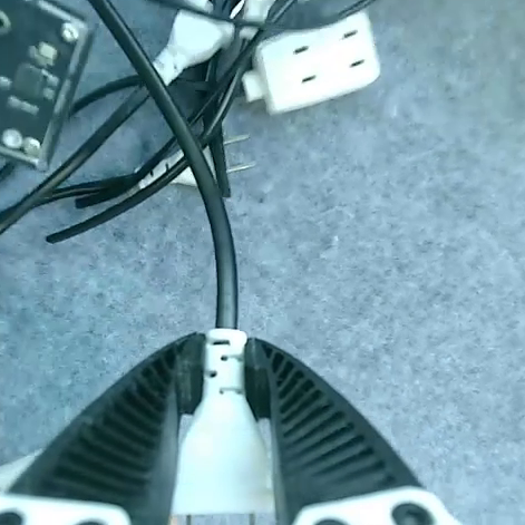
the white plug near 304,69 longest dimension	2.2 inches
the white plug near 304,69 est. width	1.1 inches
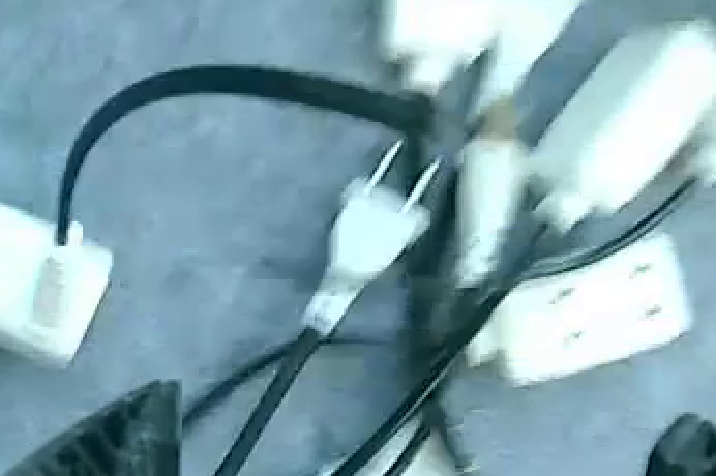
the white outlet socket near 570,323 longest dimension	2.3 inches
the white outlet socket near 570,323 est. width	1.0 inches
